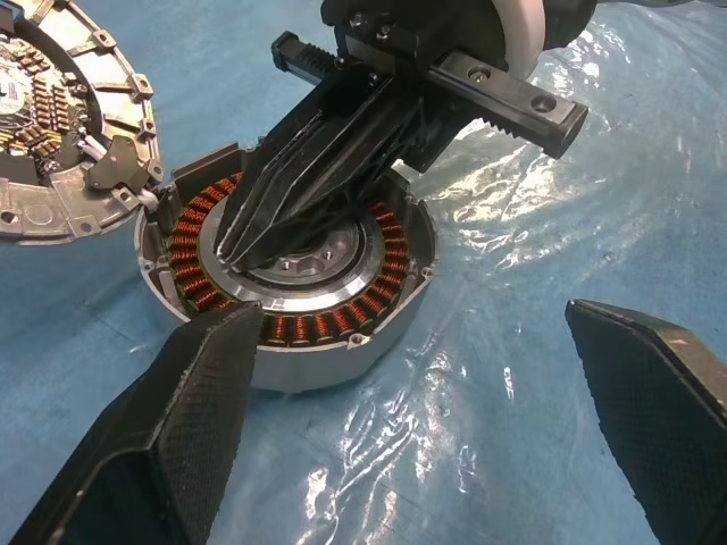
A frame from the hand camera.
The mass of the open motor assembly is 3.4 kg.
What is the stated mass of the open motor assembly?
The stated mass of the open motor assembly is 3.4 kg.
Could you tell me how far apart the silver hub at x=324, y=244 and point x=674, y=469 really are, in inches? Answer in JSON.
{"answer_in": 4.1}
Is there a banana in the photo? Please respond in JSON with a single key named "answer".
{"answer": "no"}
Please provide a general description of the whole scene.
A round grey motor housing sits open on a blue, glossy plastic-covered surface, showing a ring of copper windings around a metal hub. A black gripper reaches into it from above, while a second round part with exposed components lies at the upper left. Two dark gripper jaws frame the lower left and right of the view.
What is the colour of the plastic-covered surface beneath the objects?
The surface is blue.
